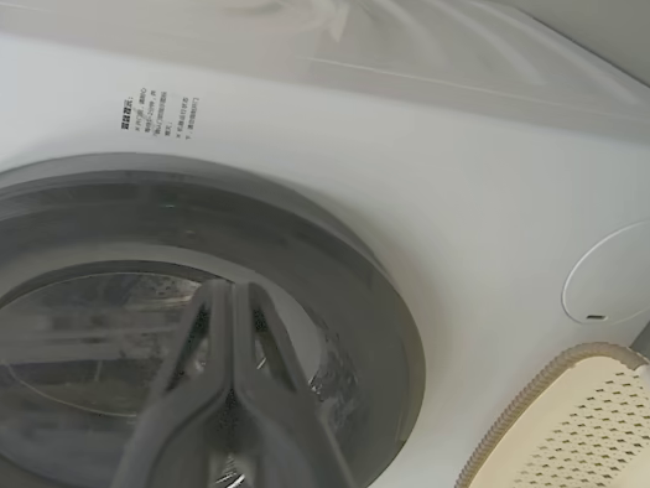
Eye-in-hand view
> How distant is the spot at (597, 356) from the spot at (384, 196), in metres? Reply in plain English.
0.203 m or so.
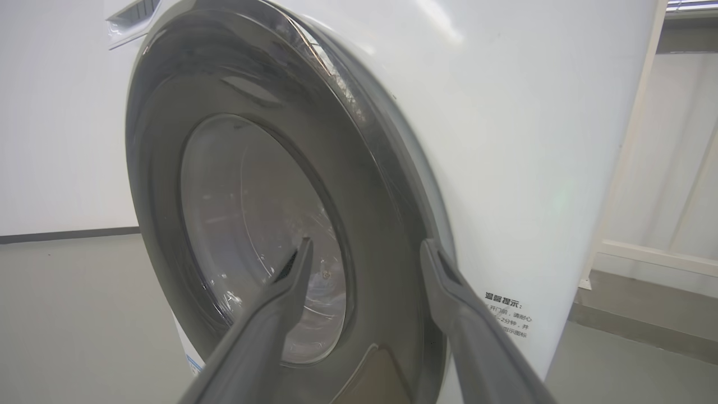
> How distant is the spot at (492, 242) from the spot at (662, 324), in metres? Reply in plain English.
1.008 m or so.
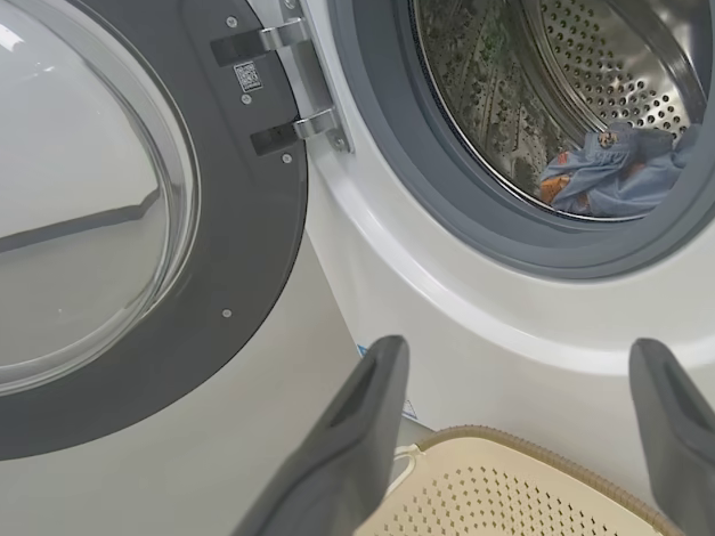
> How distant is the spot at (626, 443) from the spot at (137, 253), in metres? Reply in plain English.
0.433 m or so.
